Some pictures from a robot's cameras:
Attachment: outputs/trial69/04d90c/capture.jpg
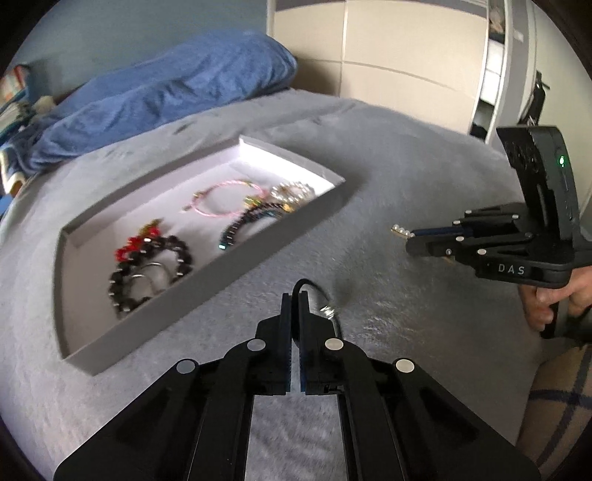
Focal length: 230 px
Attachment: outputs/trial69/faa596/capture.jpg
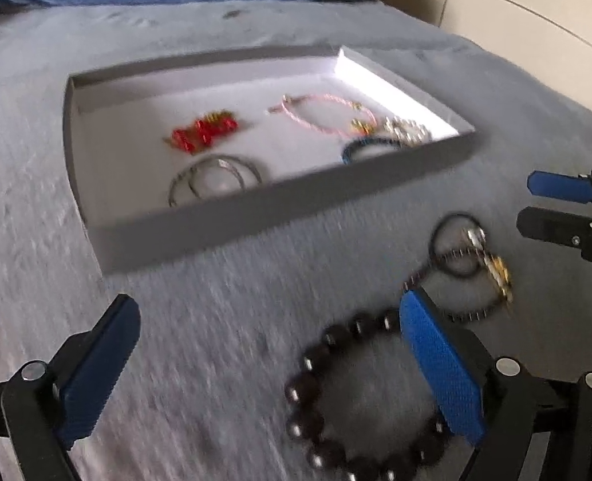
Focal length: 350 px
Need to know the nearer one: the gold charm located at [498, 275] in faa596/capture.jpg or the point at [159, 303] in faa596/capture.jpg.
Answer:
The closer one is the point at [159, 303] in faa596/capture.jpg.
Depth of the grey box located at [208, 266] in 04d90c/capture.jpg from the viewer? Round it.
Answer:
About 14cm from the camera.
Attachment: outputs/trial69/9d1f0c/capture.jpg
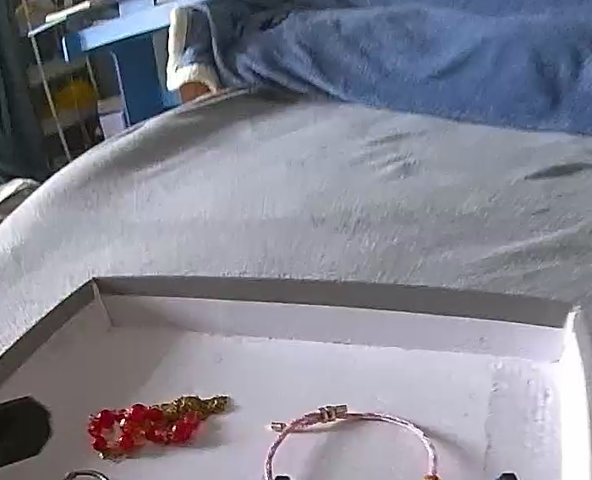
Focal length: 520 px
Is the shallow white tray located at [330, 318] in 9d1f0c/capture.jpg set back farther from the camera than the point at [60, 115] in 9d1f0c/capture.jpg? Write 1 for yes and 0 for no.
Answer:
0
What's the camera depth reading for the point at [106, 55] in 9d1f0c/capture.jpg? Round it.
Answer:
Estimated at 203cm.
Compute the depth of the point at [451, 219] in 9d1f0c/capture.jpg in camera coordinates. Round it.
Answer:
Maybe 41cm.
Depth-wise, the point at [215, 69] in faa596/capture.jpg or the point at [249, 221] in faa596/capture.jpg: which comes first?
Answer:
The closer one is the point at [249, 221] in faa596/capture.jpg.
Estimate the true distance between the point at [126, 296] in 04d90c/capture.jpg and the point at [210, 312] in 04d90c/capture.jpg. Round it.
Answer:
8cm or so.
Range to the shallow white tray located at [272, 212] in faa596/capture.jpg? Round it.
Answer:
18cm or so.
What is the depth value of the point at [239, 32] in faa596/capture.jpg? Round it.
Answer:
Roughly 47cm.
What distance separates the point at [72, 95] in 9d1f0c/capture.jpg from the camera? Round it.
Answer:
Depth: 206cm.
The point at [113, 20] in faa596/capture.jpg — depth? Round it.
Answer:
The point at [113, 20] in faa596/capture.jpg sits about 47cm away.
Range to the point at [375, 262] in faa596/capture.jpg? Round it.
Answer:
It's 19cm away.
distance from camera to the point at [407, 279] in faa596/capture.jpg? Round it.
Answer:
19cm or so.
